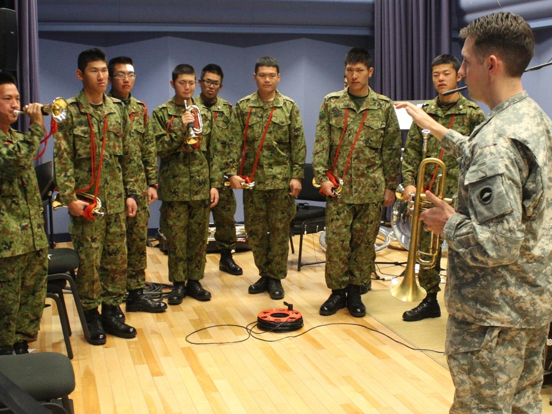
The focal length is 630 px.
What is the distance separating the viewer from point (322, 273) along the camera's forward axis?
5894 mm

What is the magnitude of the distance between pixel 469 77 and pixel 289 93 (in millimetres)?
5898

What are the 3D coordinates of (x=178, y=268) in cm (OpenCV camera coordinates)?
(-75, 47, 489)

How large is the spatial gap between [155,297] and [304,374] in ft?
5.83

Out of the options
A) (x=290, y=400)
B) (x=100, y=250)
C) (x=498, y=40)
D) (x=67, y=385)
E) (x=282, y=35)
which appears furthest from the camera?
(x=282, y=35)

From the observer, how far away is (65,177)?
147 inches

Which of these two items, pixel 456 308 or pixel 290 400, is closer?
pixel 456 308

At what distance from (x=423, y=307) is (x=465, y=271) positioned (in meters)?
2.67

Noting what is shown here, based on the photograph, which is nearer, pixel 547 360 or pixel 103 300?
pixel 547 360

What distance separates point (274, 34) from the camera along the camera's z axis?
7.65m

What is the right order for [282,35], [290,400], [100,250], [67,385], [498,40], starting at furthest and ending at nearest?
1. [282,35]
2. [100,250]
3. [290,400]
4. [67,385]
5. [498,40]

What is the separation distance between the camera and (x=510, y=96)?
1.90 m

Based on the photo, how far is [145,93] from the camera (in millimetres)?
7214

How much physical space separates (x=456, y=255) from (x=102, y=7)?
5.56 metres

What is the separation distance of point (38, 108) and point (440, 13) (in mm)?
5307

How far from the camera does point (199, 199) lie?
15.8 ft

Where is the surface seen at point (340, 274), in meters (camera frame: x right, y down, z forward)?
(0.47, 0.49, 4.58)

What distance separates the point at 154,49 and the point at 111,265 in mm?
3822

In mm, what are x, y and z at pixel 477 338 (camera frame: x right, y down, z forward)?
(620, 405, 1954)

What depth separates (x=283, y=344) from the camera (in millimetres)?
4098

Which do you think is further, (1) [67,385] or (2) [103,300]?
(2) [103,300]

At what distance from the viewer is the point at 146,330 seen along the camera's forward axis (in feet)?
14.2

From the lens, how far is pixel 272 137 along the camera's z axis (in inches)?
192
